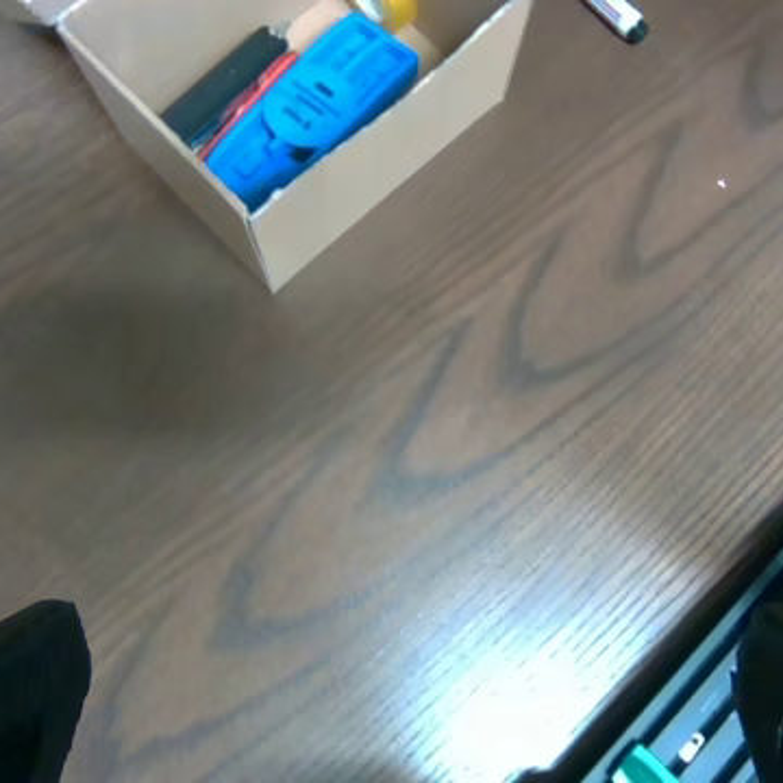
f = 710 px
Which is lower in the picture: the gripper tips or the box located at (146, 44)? In the picture, the gripper tips appear lower than the box located at (146, 44).
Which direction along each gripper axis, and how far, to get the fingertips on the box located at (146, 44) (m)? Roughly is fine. Go 0.14 m to the left, 0.07 m up and 0.35 m forward.
